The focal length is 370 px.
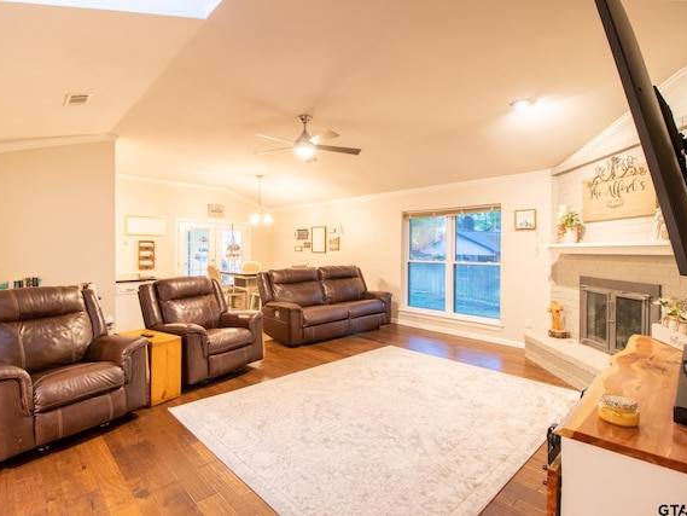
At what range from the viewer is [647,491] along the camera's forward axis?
45.7 inches

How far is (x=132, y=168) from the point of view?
6486 mm

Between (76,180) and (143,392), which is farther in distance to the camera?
(76,180)

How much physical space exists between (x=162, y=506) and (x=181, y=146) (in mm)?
4563

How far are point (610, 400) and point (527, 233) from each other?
13.5ft

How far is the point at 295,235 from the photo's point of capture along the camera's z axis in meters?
8.64

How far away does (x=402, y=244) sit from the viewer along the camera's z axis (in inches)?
258

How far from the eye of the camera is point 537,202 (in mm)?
4937

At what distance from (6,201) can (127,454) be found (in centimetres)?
329

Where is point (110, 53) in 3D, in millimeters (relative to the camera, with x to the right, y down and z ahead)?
(-1612, -1410, 2490)

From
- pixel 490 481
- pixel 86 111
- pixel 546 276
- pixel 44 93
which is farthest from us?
pixel 546 276

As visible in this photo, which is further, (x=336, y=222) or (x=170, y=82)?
(x=336, y=222)

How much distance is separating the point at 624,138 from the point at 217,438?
4.44 meters

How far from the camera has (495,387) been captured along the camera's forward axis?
3584 mm

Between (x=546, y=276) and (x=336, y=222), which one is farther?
(x=336, y=222)

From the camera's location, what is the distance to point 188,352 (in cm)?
341

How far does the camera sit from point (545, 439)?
263 cm

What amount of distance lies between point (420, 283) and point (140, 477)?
5164 millimetres

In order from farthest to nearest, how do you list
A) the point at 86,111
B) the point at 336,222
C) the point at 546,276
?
1. the point at 336,222
2. the point at 546,276
3. the point at 86,111

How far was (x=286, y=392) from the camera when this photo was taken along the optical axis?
3.43 metres

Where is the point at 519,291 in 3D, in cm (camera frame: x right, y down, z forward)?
(242, 47, 514)

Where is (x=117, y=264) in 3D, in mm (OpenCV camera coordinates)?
(-4243, 114, 6769)

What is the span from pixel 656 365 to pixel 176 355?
3455 millimetres
